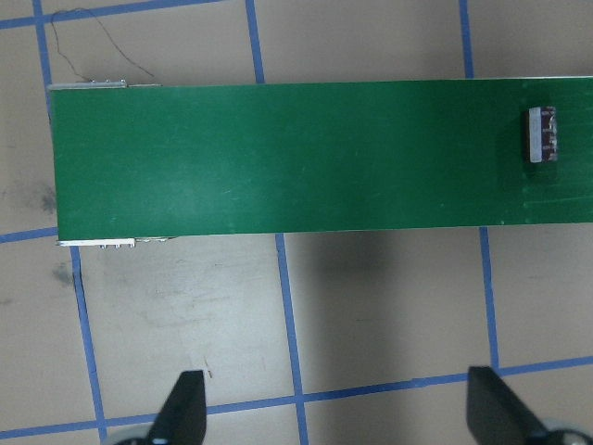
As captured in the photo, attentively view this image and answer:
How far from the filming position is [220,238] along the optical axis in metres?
0.509

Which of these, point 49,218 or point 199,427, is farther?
point 49,218

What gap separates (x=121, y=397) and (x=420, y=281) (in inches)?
15.26

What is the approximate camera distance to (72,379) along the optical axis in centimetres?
51.7

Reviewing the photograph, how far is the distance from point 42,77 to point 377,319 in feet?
1.593

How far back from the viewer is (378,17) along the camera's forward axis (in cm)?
49.6

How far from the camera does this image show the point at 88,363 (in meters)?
0.516

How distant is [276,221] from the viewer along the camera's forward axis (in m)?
0.439

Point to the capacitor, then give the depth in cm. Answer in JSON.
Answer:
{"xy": [543, 134], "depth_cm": 42.4}

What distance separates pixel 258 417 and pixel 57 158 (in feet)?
1.217

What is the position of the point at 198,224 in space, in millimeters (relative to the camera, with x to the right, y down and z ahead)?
(-104, 3, 438)

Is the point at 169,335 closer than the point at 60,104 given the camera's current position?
No

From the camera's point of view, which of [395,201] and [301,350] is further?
[301,350]

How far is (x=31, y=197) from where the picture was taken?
0.502m

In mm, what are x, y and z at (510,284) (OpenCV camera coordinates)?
(254, 75, 517)

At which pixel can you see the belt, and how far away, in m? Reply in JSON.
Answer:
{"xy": [277, 157], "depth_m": 0.438}

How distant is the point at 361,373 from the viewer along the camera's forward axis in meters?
0.521

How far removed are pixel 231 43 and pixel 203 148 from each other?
0.481 ft

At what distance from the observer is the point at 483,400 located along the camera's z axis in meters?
0.132
